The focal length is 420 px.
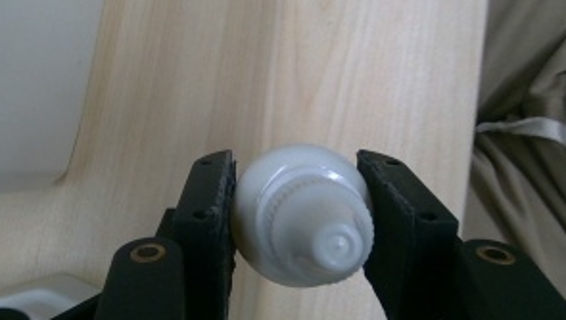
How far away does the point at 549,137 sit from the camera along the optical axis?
10.80 inches

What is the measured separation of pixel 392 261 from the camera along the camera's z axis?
0.08 meters

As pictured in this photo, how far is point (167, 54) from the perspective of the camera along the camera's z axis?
0.16 metres

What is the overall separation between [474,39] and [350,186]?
0.12m

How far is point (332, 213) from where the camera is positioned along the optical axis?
0.255 feet

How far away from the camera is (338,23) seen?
168 mm

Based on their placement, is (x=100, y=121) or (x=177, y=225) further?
(x=100, y=121)

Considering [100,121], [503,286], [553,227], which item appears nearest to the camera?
[503,286]

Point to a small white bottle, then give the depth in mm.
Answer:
(304, 215), 80 mm

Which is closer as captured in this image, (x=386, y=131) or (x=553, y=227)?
(x=386, y=131)

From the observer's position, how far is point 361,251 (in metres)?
0.08

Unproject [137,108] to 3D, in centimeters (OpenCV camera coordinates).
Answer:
(-5.7, -2.0, 15.9)

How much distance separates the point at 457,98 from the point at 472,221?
14.0 cm

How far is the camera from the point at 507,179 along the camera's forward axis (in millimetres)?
289

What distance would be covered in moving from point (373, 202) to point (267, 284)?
0.08 m

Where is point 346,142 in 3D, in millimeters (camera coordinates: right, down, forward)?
(25, -7, 166)

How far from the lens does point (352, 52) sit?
16.8 cm

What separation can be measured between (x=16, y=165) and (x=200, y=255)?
7.6 cm
